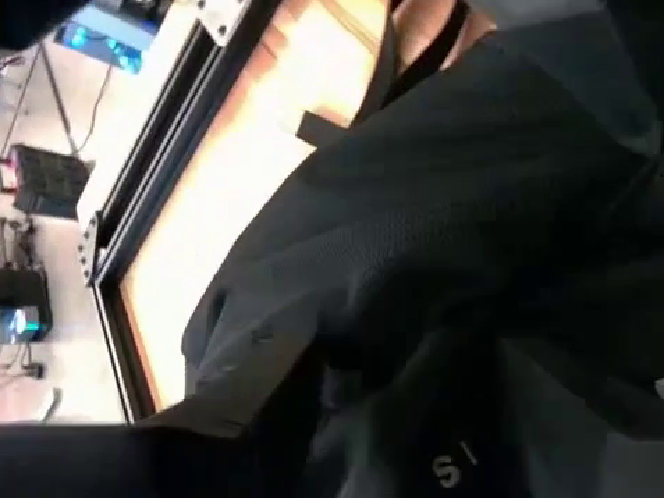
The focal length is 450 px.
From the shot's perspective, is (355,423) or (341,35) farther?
(341,35)

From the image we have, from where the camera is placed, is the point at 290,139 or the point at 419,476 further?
the point at 290,139

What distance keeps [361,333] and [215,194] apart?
0.320 metres

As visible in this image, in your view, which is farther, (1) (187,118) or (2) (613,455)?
(1) (187,118)

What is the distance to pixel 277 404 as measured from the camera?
0.062 meters

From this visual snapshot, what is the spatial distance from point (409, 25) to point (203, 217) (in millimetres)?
231

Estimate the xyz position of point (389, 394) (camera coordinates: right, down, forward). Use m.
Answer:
(0.011, 0.029, 0.088)

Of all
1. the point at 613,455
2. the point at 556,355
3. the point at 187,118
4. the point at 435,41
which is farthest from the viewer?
the point at 187,118

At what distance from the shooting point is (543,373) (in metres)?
0.071

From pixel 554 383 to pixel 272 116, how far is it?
1.039ft

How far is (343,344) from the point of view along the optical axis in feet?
0.308

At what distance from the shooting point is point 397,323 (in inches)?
3.72

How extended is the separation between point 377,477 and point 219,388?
3.7 centimetres

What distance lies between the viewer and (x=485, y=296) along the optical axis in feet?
0.329

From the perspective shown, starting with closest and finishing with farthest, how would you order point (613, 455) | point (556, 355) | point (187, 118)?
point (613, 455)
point (556, 355)
point (187, 118)

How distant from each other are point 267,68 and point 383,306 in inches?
12.28

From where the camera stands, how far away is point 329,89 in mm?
310

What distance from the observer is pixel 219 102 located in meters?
0.400

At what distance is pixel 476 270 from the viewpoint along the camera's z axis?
9.7 centimetres

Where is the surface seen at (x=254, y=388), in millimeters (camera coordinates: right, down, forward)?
(-11, 21, 67)

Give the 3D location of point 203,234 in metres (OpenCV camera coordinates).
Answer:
(-0.109, -0.012, 0.396)

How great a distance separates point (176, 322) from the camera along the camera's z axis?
0.419m

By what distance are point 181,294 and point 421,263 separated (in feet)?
1.170
